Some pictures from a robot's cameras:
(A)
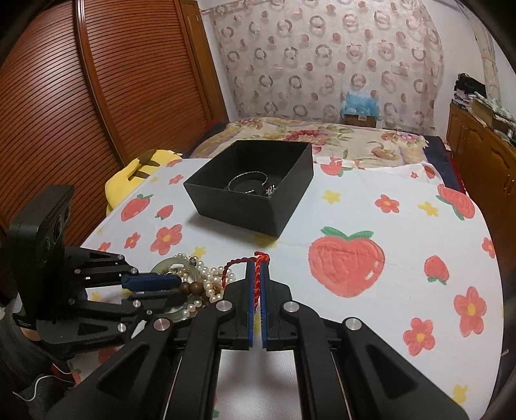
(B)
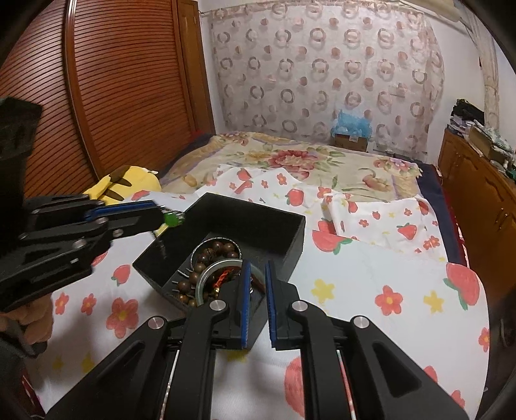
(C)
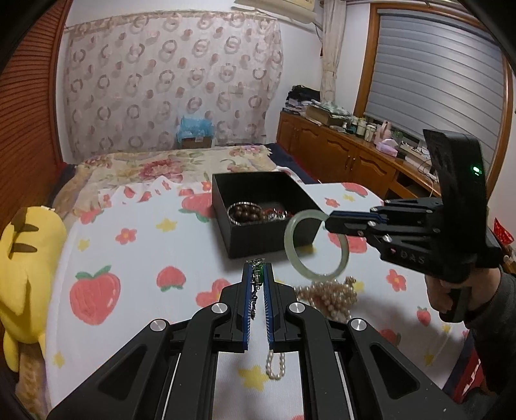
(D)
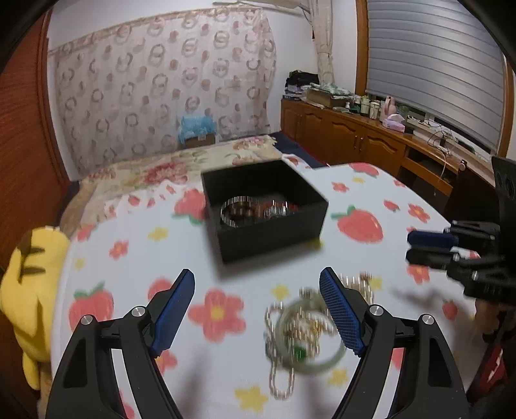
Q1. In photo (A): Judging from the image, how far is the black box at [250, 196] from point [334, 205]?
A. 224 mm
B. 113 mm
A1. B

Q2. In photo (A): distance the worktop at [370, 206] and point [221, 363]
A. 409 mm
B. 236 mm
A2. B

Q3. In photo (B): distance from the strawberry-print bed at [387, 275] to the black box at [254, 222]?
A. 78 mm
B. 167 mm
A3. B

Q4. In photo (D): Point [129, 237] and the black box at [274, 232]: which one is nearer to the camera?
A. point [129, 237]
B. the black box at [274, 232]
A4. B

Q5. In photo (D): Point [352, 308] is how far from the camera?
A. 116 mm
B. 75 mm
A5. B

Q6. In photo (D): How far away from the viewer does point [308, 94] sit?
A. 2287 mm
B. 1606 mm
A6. B

